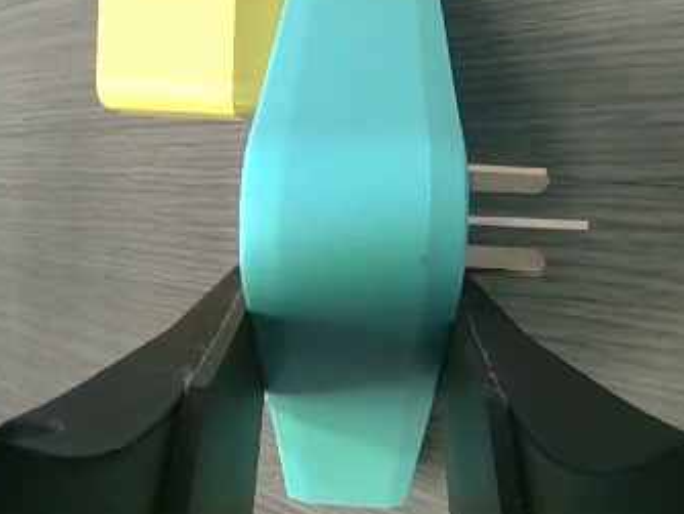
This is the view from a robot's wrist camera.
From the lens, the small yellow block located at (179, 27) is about 0.18 metres away.
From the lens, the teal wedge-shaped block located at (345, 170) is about 0.11 metres away.
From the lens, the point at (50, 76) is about 0.37 metres away.
